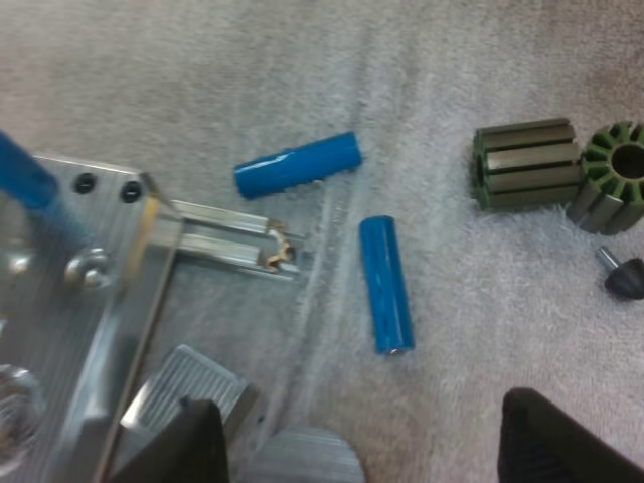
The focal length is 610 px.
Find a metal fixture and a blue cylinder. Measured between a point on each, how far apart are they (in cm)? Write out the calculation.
Metal fixture: pixel (526, 161), depth ≈ 27.6 cm
Blue cylinder: pixel (274, 173), depth ≈ 31.0 cm
Offset in the image plane ≈ 11.7 cm
Depth offset = 31.0 − 27.6 = 3.4 cm
Total distance = √(offset in the image plane² + depth offset²) = √(11.7² + 3.4²) = 12.2 cm
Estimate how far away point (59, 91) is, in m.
0.356
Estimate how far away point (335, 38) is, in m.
0.349
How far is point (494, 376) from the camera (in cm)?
28.1
